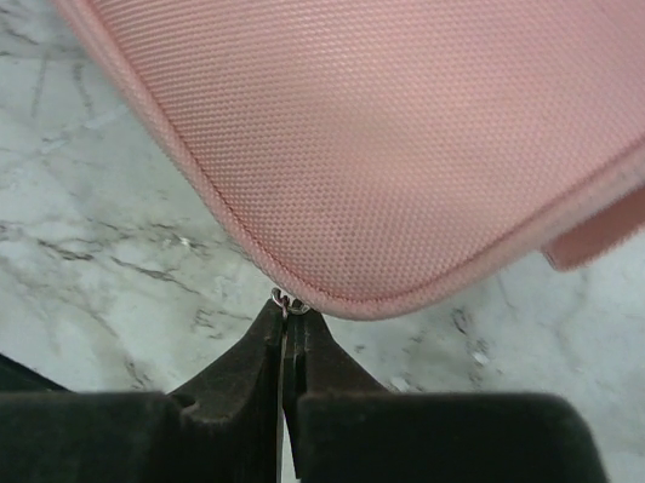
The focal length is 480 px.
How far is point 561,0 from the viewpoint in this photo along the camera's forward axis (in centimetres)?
9.9

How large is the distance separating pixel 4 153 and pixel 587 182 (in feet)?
0.833

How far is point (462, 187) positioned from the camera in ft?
0.339

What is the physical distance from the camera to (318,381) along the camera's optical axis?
0.269 ft

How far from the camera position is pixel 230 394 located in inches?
2.98

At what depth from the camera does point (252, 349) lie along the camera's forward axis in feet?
0.325

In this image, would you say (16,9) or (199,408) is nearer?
(199,408)

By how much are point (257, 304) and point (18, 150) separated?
0.141 meters

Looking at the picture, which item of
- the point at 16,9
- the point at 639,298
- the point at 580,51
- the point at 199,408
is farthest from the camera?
the point at 16,9

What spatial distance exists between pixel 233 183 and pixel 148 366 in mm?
157

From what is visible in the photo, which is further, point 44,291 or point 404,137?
point 44,291

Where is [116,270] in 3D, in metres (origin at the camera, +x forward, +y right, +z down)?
(0.231, -0.101, 0.014)

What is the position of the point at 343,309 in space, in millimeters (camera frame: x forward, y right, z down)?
(110, 5, 16)

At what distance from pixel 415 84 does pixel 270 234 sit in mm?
47

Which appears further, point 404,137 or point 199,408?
point 404,137

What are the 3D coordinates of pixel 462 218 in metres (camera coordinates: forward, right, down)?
(0.103, 0.030, -0.005)

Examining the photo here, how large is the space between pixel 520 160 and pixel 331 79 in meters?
0.045

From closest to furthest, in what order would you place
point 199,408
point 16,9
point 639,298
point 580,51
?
point 199,408 → point 580,51 → point 639,298 → point 16,9

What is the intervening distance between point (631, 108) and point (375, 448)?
9.5 cm

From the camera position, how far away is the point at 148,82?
0.386 ft

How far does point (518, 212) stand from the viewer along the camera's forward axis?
10.0cm

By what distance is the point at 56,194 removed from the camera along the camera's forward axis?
23.1cm

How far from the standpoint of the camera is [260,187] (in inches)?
4.41
